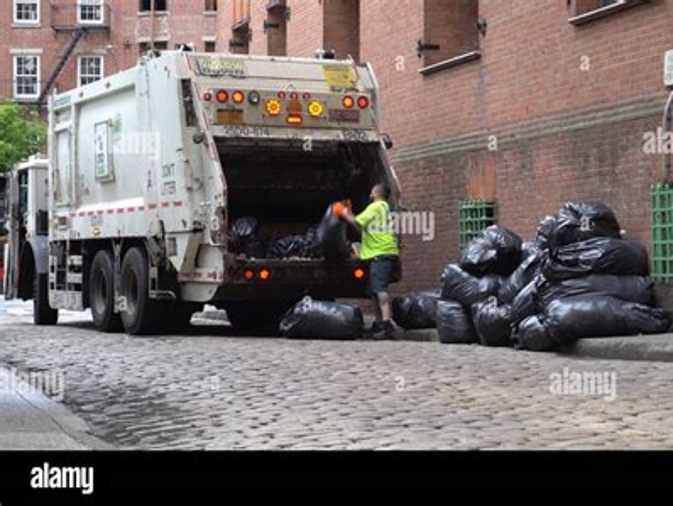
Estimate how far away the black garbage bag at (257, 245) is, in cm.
1372.7
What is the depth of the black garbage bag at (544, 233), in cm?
1174.2
